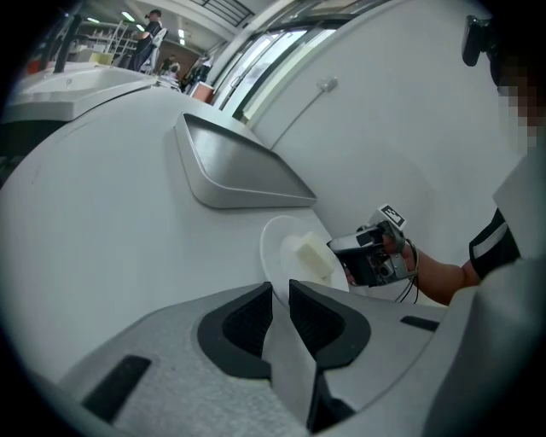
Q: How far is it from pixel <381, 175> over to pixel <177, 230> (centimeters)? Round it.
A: 63
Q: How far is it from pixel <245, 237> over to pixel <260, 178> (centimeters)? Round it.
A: 16
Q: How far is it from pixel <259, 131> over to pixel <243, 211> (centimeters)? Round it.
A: 84
